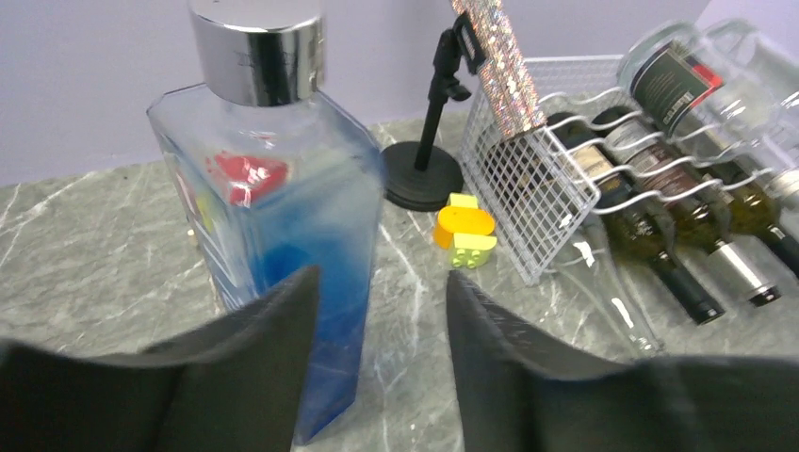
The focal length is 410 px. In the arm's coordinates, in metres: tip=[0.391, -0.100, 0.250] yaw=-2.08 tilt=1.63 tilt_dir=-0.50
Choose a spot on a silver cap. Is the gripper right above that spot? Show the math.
Silver cap: at (259, 37)
Going straight down, the gripper lands at: (353, 447)
Gap right in the image ≈ -0.036 m
Gap up in the image ≈ 0.007 m
Image right, in the arm's axes = (cos(yaw), sin(yaw)) = (cos(-2.08), sin(-2.08)) = (-0.487, -0.873)
Image up, in the arm's axes = (-sin(yaw), cos(yaw)) = (0.873, -0.487)
Move = gap right * image right + gap up * image up = -0.036 * (-0.487, -0.873) + 0.007 * (0.873, -0.487) = (0.024, 0.028) m
Goal = tip + move = (0.391, -0.100) + (0.024, 0.028) = (0.415, -0.072) m
Length of the move = sqrt(0.024^2 + 0.028^2) = 0.037 m
Lined up (within 0.02 m)? 0.037 >= 0.02, so no
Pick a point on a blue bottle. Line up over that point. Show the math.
Blue bottle: at (273, 157)
Going straight down, the gripper lands at: (353, 447)
Gap right in the image ≈ -0.034 m
Gap up in the image ≈ 0.002 m
Image right, in the arm's axes = (cos(yaw), sin(yaw)) = (cos(-2.08), sin(-2.08)) = (-0.487, -0.873)
Image up, in the arm's axes = (-sin(yaw), cos(yaw)) = (0.873, -0.487)
Move = gap right * image right + gap up * image up = -0.034 * (-0.487, -0.873) + 0.002 * (0.873, -0.487) = (0.018, 0.029) m
Goal = tip + move = (0.391, -0.100) + (0.018, 0.029) = (0.409, -0.071) m
Length of the move = sqrt(0.018^2 + 0.029^2) = 0.034 m
Lined up already (within 0.02 m)? 0.034 >= 0.02, so no
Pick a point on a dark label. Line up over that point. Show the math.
Dark label: at (675, 82)
Going straight down, the gripper lands at: (353, 447)
Gap right in the image ≈ 0.309 m
Gap up in the image ≈ 0.320 m
Image right, in the arm's axes = (cos(yaw), sin(yaw)) = (cos(-2.08), sin(-2.08)) = (-0.487, -0.873)
Image up, in the arm's axes = (-sin(yaw), cos(yaw)) = (0.873, -0.487)
Move = gap right * image right + gap up * image up = 0.309 * (-0.487, -0.873) + 0.320 * (0.873, -0.487) = (0.129, -0.426) m
Goal = tip + move = (0.391, -0.100) + (0.129, -0.426) = (0.520, -0.526) m
Length of the move = sqrt(0.129^2 + (-0.426)^2) = 0.445 m
Lined up already (within 0.02 m)? 0.445 >= 0.02, so no
